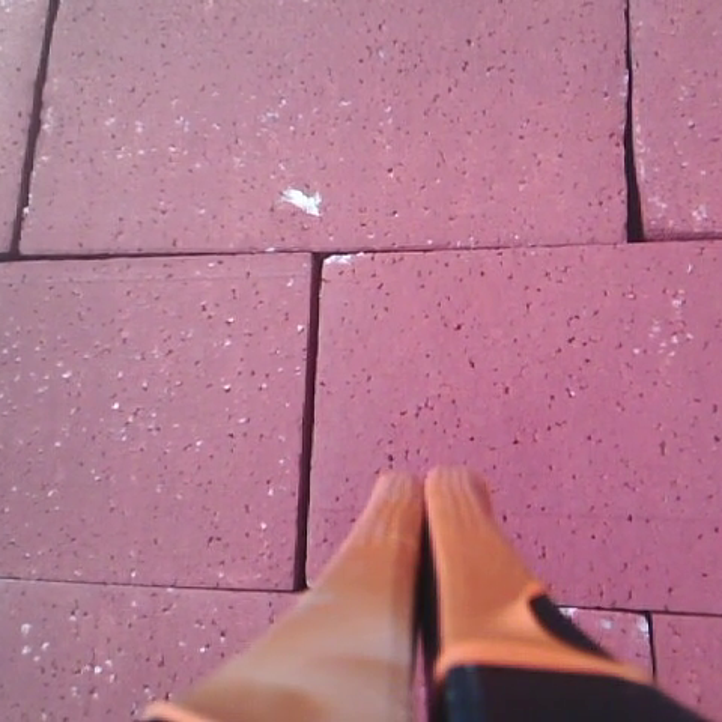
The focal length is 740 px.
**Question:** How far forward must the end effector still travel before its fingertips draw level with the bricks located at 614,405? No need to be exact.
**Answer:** About 0.12 metres

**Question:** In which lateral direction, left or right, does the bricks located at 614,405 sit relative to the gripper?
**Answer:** Right

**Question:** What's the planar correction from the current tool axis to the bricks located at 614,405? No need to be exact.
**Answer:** 0.06 metres to the right and 0.04 metres down

